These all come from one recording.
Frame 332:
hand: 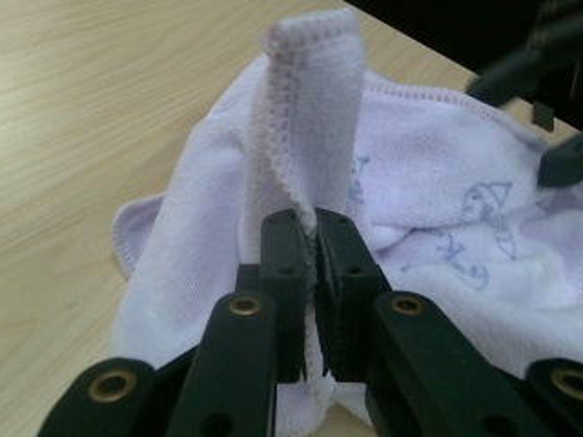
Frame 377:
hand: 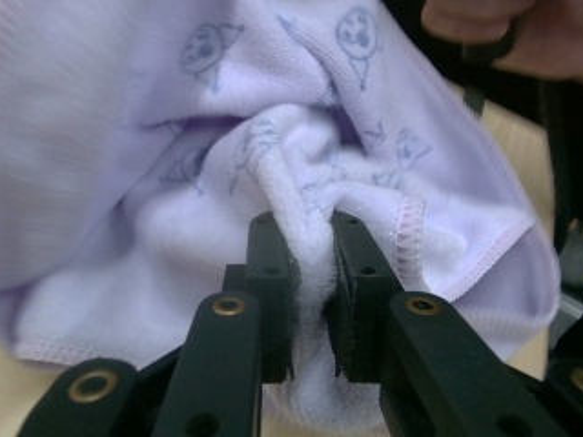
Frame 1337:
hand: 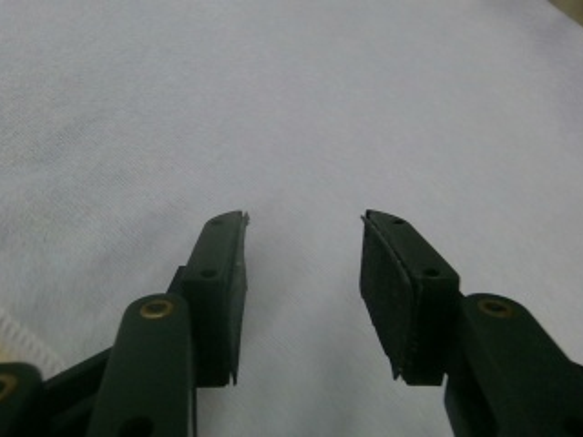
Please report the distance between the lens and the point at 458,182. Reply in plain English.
The depth of the point at 458,182 is 19.0 cm.

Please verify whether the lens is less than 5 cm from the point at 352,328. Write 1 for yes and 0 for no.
0

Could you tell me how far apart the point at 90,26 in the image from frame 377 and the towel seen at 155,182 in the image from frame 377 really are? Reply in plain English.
Measured point to point, the point at 90,26 in the image from frame 377 and the towel seen at 155,182 in the image from frame 377 are 6.7 cm apart.

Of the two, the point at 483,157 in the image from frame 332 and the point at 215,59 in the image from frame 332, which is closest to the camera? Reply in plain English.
Of the point at 483,157 in the image from frame 332 and the point at 215,59 in the image from frame 332, the lower depth value goes to the point at 483,157 in the image from frame 332.

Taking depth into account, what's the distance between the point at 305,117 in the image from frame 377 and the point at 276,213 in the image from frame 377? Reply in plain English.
The Euclidean distance from the point at 305,117 in the image from frame 377 to the point at 276,213 in the image from frame 377 measures 4.4 cm.

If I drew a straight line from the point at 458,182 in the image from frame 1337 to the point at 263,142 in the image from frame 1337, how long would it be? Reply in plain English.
The straight-line distance between the point at 458,182 in the image from frame 1337 and the point at 263,142 in the image from frame 1337 is 9.5 cm.

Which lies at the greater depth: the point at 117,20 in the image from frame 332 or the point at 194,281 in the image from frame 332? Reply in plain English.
Between the point at 194,281 in the image from frame 332 and the point at 117,20 in the image from frame 332, the one that lies farther from the camera is the point at 117,20 in the image from frame 332.

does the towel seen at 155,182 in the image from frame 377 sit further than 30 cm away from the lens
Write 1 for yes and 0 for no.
0

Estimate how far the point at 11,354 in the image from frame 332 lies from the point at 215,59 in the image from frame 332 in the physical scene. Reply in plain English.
The distance separating the point at 215,59 in the image from frame 332 and the point at 11,354 in the image from frame 332 is roughly 24.3 cm.

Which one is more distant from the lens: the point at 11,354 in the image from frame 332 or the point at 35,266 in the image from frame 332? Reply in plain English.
Checking the point at 11,354 in the image from frame 332 against the point at 35,266 in the image from frame 332, the farther from the camera turns out to be the point at 35,266 in the image from frame 332.

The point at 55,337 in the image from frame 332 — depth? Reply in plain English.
The distance between the camera and the point at 55,337 in the image from frame 332 comes out to 15.1 cm.

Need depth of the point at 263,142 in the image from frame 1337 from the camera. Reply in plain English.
The distance between the camera and the point at 263,142 in the image from frame 1337 comes out to 16.0 cm.

